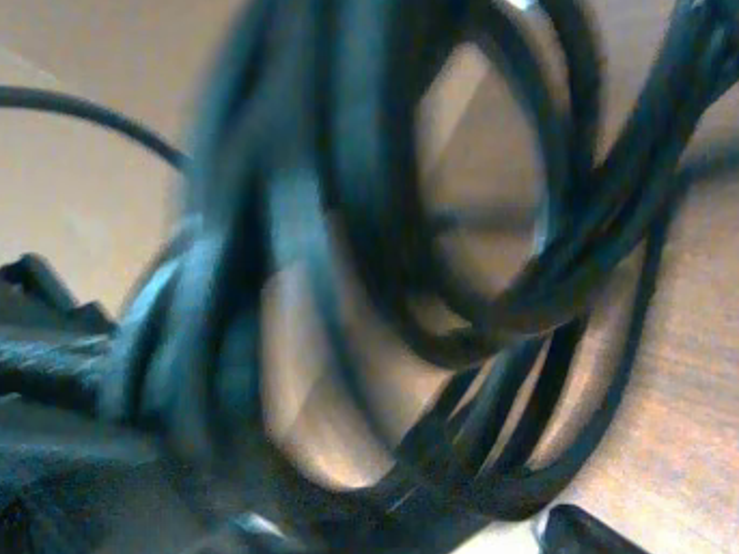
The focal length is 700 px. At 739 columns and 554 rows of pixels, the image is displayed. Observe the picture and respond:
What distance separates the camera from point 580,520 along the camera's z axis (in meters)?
0.088

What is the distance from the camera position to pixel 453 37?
7.2 cm

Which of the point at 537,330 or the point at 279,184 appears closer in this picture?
the point at 279,184

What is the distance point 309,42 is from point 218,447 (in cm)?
4.7

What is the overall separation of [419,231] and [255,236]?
1.6 centimetres

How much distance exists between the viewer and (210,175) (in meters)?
0.069

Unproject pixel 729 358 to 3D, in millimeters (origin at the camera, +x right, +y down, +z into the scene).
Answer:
(213, 49, 441)

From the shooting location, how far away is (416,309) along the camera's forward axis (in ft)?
0.249

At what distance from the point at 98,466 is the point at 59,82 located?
2.808ft

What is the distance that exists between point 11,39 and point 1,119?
97 mm

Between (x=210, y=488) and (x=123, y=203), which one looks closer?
(x=210, y=488)

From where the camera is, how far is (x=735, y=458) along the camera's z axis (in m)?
0.406

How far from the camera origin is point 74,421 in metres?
0.093

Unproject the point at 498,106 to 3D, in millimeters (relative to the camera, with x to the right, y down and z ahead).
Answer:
(157, -211, 890)

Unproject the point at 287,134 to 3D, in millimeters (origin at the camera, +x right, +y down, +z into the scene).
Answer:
(-8, -14, 66)

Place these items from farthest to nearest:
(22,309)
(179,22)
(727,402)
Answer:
(179,22)
(727,402)
(22,309)

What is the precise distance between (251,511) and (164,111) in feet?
2.788

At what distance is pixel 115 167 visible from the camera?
85.6 cm

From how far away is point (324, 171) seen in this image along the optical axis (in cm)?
6.7

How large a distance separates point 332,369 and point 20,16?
2.954ft

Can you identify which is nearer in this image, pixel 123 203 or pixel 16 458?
pixel 16 458

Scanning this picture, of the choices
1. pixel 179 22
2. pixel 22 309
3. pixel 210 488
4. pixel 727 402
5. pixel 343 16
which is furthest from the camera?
pixel 179 22

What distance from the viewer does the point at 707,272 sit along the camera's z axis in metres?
0.488
